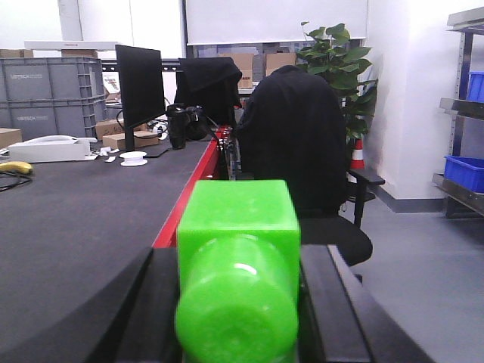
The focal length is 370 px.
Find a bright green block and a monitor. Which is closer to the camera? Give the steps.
Bright green block: at (238, 219), depth ≈ 9.3 cm
Monitor: at (140, 84), depth ≈ 167.1 cm
Comparison: 9.3 < 167.1
Answer: bright green block
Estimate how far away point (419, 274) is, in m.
2.088
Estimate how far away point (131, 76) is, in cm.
155.1
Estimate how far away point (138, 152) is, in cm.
160.7
